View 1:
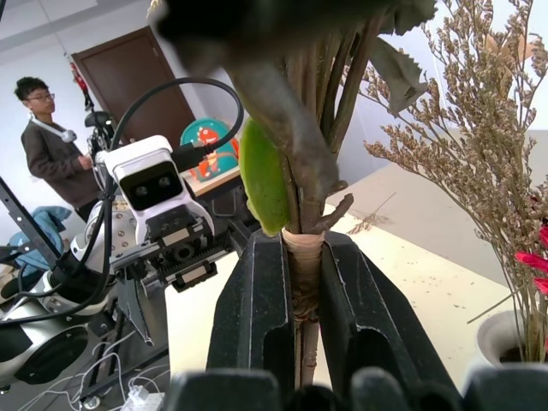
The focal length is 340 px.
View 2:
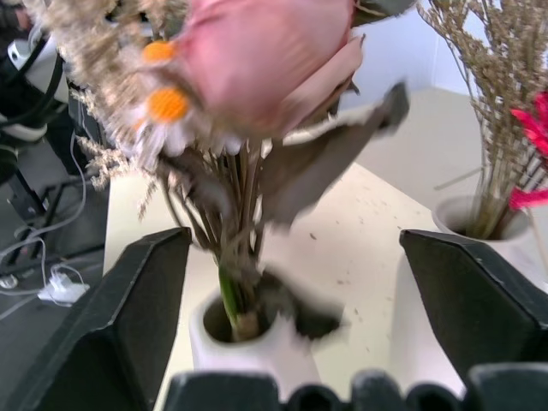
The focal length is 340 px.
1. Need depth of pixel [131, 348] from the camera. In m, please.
I'd estimate 0.061 meters.
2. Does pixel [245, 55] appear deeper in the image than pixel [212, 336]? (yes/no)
No
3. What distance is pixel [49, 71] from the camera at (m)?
Roughly 0.263 meters from the viewpoint.
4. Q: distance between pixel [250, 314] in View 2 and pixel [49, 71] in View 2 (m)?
It comes to 0.256 meters.
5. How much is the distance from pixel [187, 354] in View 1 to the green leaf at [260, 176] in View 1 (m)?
The distance is about 0.468 meters.
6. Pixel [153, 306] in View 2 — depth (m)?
Looks like 0.071 meters.
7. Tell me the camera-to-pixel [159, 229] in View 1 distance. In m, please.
The depth is 0.254 meters.
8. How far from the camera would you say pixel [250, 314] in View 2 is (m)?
Around 0.138 meters.
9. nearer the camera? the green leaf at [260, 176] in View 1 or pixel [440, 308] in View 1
Pretty sure it's the green leaf at [260, 176] in View 1.
